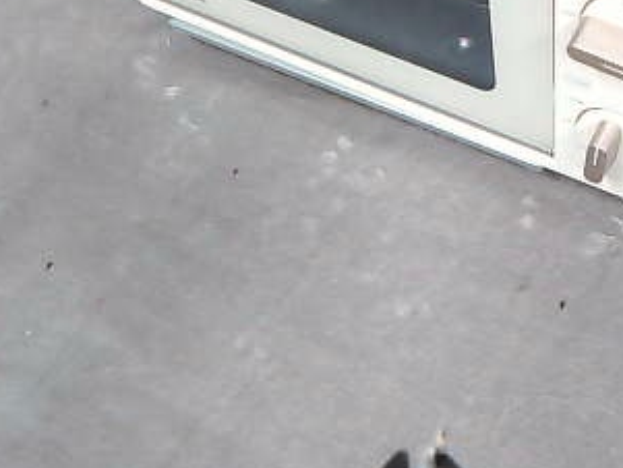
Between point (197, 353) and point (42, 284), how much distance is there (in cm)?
11.0

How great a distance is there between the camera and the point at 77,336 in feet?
1.790

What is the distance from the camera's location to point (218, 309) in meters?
0.535

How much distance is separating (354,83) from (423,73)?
0.060 metres

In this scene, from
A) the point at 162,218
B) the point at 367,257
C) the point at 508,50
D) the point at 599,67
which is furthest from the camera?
the point at 162,218

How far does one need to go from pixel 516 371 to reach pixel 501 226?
0.089 metres

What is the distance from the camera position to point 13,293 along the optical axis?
57.0cm

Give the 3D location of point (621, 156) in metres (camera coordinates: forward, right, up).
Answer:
(0.448, 0.152, 0.039)

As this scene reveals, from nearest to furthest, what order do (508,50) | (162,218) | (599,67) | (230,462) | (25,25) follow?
(599,67) → (508,50) → (230,462) → (162,218) → (25,25)

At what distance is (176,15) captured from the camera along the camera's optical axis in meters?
0.614

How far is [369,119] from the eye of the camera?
579 mm

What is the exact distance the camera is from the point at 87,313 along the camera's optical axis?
21.74 inches

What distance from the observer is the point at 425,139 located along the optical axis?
22.13 inches

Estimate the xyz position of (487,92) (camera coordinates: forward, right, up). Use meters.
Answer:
(0.483, 0.091, 0.074)

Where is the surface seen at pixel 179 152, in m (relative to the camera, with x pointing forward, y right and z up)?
(0.597, -0.081, 0.050)

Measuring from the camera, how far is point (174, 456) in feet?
1.628

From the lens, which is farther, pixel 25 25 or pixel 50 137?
pixel 25 25

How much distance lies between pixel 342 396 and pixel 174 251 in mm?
140

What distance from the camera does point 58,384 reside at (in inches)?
21.00

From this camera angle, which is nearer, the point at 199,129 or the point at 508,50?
the point at 508,50

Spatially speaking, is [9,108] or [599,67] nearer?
[599,67]

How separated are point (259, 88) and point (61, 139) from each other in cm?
13.0

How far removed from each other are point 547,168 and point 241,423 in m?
0.225
